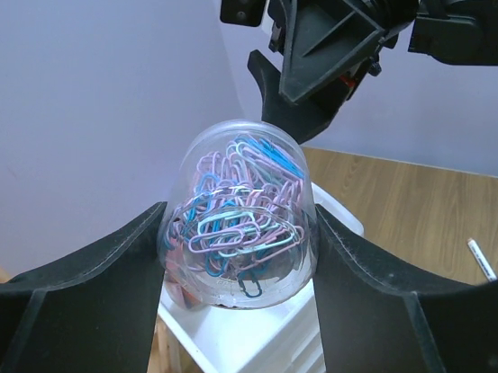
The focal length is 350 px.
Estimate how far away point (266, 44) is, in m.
0.807
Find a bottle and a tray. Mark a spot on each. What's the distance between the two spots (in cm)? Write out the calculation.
Bottle: at (239, 218), depth ≈ 11.0 cm
Tray: at (235, 343), depth ≈ 37.2 cm
Offset across the image ≈ 17.2 cm
Depth offset = 37.2 - 11.0 = 26.2 cm
Straight-line distance = sqrt(offset across the image^2 + depth offset^2) = sqrt(17.2^2 + 26.2^2) = 31.3 cm
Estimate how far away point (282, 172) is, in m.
0.126
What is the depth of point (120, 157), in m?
0.654
